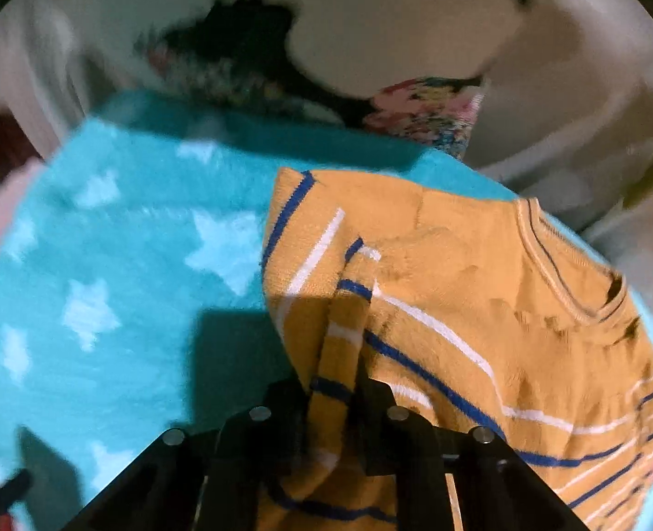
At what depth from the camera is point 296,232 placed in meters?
0.124

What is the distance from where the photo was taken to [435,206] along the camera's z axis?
16.7 centimetres

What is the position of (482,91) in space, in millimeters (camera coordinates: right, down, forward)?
(112, -128, 153)

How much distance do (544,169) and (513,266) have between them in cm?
13.9

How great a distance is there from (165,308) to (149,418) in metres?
0.064

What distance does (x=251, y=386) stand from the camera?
12.8 centimetres

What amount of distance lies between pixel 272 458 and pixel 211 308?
0.319 ft

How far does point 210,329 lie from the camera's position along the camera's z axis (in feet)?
0.454

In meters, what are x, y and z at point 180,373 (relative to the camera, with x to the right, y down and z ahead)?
(-0.077, 0.056, 0.127)

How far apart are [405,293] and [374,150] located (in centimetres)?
11.2

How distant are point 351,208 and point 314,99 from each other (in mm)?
81

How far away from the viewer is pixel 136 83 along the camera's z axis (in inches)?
9.22

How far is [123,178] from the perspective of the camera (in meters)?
0.179

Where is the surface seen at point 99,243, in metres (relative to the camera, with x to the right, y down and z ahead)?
(-0.162, -0.019, 0.154)

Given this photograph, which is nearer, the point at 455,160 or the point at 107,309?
the point at 107,309

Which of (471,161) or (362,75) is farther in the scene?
(471,161)

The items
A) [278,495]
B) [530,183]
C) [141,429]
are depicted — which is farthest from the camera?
[530,183]

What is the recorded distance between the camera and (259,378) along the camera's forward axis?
130mm

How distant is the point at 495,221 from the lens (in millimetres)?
166

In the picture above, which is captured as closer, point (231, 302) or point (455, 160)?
point (231, 302)

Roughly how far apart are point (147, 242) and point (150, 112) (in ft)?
0.543

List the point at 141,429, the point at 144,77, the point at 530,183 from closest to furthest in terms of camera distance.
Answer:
1. the point at 141,429
2. the point at 144,77
3. the point at 530,183

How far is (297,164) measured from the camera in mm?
186
